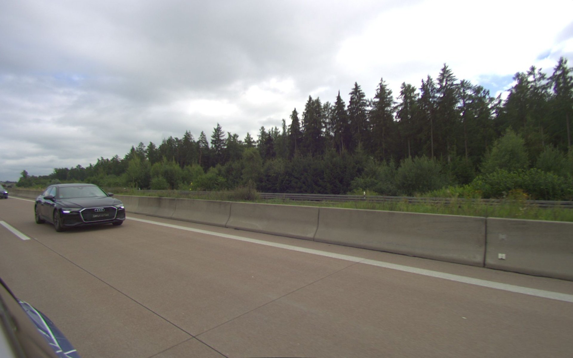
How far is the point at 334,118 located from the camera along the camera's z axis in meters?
78.6

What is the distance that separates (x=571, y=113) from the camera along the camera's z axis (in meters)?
58.8

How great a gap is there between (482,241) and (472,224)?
309 millimetres

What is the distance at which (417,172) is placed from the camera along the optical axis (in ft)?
123

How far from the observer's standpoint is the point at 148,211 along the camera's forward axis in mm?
13302

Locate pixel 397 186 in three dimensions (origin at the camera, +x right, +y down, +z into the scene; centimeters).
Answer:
(1753, 123, 4505)

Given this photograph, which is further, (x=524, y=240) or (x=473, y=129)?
(x=473, y=129)

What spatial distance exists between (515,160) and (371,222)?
34141 millimetres

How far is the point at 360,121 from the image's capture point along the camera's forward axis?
248ft

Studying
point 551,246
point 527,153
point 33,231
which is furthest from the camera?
point 527,153

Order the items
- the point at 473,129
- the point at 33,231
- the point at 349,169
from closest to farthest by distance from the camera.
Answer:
the point at 33,231, the point at 349,169, the point at 473,129

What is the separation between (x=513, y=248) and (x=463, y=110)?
250 ft

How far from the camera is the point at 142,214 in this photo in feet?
44.8

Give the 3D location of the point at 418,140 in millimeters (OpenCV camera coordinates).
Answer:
(32428, -8691, 70849)

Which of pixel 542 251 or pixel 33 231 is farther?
pixel 33 231

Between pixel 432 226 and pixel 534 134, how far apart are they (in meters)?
37.5

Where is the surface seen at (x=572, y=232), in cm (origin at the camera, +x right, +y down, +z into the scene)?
(431, 78, 442)

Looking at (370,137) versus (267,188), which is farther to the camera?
(370,137)

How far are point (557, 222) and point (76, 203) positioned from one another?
48.5 ft

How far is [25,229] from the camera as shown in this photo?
9.76 meters

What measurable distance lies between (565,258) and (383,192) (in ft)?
126

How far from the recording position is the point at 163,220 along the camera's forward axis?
11.8m

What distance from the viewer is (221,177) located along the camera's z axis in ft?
223
